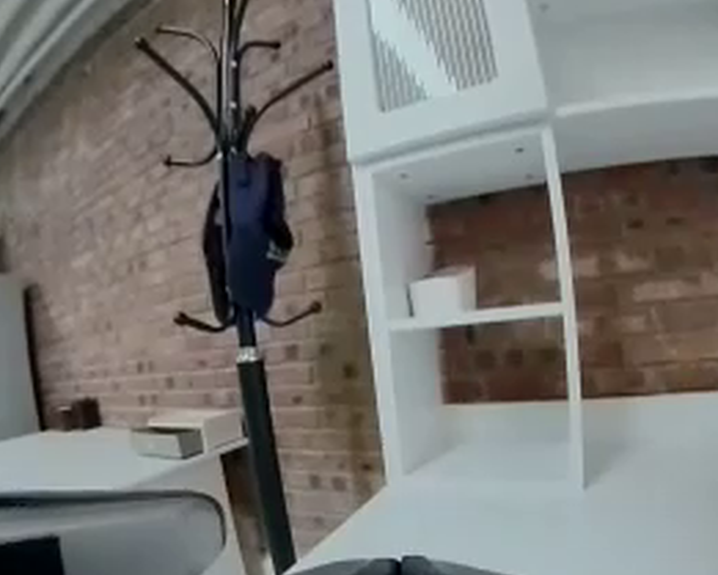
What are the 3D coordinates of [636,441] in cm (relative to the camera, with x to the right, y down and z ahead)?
(49.7, 26.6, 60.9)

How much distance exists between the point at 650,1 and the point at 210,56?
1285 millimetres

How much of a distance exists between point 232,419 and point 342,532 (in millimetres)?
748

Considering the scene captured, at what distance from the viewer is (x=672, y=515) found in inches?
14.48

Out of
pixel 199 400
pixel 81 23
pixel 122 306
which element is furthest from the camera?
pixel 81 23

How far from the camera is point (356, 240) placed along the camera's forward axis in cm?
104.2

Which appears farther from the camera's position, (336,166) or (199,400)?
(199,400)

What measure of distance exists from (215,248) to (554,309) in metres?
0.597

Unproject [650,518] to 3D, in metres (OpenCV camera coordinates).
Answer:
(0.349, 0.270, 0.376)

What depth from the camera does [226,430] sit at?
44.02 inches

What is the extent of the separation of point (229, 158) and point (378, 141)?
30.4cm

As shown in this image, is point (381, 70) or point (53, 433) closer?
point (381, 70)

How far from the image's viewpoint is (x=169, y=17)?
1470 mm

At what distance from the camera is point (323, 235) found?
108.7 cm

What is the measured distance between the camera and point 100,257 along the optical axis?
1607 millimetres

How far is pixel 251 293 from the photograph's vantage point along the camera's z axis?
752 mm

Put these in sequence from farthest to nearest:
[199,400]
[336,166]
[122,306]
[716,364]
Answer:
[122,306], [199,400], [336,166], [716,364]

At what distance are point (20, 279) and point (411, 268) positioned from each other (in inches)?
89.00

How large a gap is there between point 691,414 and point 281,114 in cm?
123.9

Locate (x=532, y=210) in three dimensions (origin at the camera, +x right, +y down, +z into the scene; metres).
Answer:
(0.359, -0.169, 0.826)

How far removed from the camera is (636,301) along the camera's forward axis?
725 millimetres

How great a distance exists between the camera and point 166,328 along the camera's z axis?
1.384m

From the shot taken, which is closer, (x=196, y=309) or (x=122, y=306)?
(x=196, y=309)
